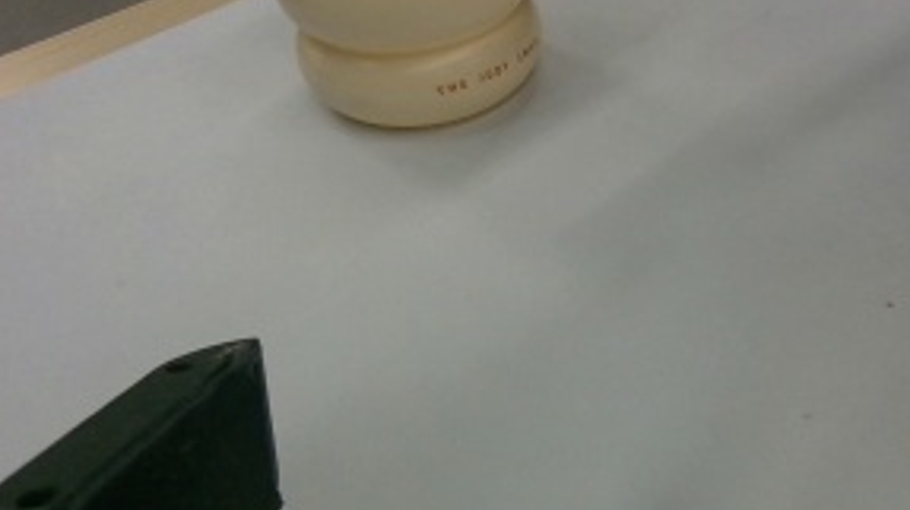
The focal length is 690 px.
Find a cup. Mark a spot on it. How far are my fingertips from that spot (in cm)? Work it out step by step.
Where the fingertips would meet: pixel (604, 359), depth ≈ 11.4 cm
Cup: pixel (413, 30), depth ≈ 24.5 cm
Ahead = object depth − fingertip depth = 24.5 − 11.4 = 13.1 cm
Right of the fingertips ≈ -5.7 cm
Down from the fingertips ≈ -10.9 cm
Distance = √(ahead² + right² + down²) = √(13.1² + (-5.7)² + (-10.9)²) = 18.0 cm
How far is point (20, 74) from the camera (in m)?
0.368
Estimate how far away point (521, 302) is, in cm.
22.3
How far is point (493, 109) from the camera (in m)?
0.292
